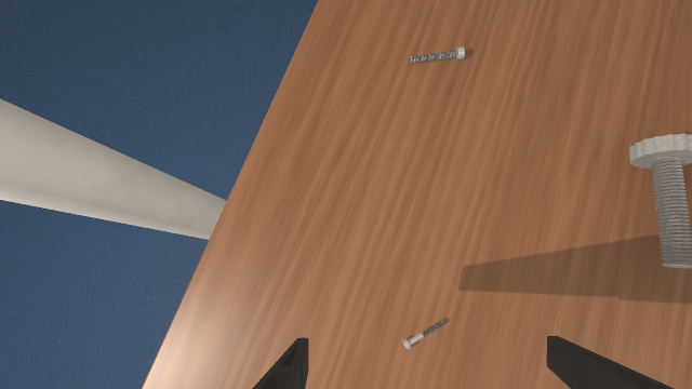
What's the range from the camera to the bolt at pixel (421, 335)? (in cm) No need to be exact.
17 centimetres.
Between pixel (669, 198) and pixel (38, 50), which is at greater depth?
Pixel (38, 50).
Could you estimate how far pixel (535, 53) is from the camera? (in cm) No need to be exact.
21 centimetres.
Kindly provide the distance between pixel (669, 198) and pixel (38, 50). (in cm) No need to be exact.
202 centimetres.
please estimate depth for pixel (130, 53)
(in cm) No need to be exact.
127 centimetres.
